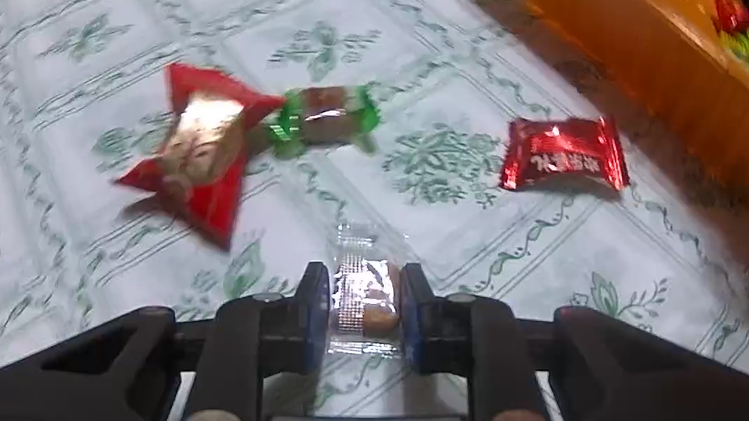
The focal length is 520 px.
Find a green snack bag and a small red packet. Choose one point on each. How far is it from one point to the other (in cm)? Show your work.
Green snack bag: pixel (317, 113), depth ~ 20.3 cm
Small red packet: pixel (569, 145), depth ~ 19.6 cm
Difference in the image plane ~ 10.1 cm
Depth difference = 20.3 - 19.6 = 0.7 cm
Distance = sqrt(difference in the image plane**2 + depth difference**2) = sqrt(10.1**2 + 0.7**2) = 10.1 cm
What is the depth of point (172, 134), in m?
0.176
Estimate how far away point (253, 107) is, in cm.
18.9
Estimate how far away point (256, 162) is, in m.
0.203
